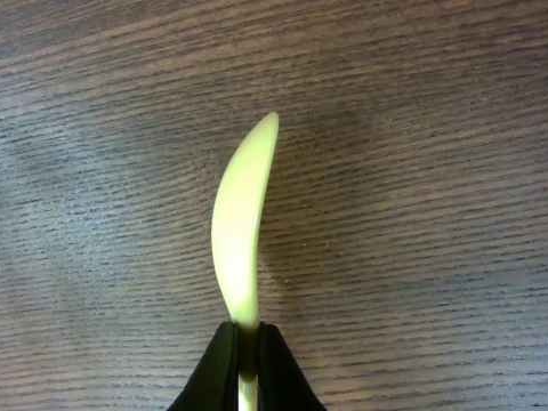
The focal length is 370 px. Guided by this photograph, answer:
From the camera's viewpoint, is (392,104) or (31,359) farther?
(31,359)

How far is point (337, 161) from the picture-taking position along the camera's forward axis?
4.33 inches

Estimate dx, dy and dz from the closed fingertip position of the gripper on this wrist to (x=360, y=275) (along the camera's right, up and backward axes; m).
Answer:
(0.033, 0.013, -0.019)

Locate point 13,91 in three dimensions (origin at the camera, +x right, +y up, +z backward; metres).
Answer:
(-0.087, 0.038, -0.117)

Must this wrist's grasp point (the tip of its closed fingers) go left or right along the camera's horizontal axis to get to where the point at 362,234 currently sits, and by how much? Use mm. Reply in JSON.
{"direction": "right", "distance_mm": 33}

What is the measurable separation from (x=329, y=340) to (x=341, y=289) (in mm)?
17

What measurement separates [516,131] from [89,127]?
12.6 centimetres

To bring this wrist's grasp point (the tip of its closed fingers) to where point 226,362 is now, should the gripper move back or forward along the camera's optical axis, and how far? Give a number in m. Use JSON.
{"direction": "back", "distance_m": 0.025}

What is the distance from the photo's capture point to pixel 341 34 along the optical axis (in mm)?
106

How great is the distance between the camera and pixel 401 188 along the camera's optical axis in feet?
0.359

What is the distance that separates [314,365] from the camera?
0.118 metres

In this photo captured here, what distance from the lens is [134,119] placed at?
0.114 metres

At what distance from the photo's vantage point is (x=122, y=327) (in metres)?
0.123

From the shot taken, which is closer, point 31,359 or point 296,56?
point 296,56

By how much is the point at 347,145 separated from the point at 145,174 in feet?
0.207

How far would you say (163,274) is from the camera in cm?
11.9

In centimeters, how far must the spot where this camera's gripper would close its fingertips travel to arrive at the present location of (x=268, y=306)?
2.3

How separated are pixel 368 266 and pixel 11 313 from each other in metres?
0.125

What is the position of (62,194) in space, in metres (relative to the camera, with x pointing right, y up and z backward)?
(-0.071, 0.004, -0.119)

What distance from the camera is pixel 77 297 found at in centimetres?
12.3

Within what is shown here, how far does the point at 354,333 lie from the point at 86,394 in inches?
3.81

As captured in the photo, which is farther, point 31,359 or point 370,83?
point 31,359

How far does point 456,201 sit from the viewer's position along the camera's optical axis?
0.108 metres

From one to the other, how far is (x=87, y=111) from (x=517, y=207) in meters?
0.132

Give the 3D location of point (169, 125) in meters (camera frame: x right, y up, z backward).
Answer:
(-0.033, 0.025, -0.113)
